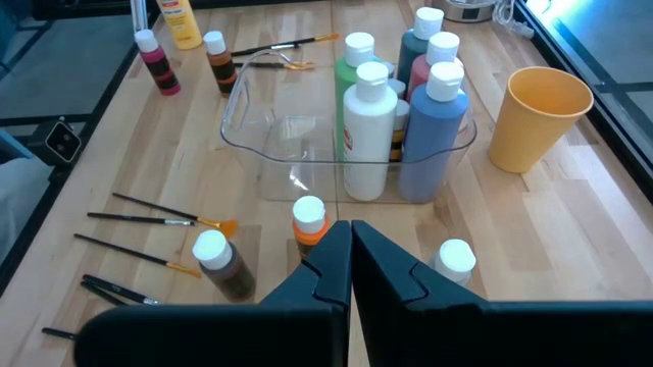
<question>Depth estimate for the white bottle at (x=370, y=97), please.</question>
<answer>approx. 28.0 cm</answer>
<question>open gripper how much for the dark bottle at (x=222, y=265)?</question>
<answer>approx. 2.9 cm</answer>
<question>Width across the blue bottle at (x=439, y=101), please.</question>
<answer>approx. 4.4 cm</answer>
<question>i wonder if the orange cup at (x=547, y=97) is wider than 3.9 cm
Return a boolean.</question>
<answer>true</answer>
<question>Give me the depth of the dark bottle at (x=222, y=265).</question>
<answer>approx. 26.7 cm</answer>
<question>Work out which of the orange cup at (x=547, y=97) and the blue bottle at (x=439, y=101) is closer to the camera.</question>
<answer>the blue bottle</answer>
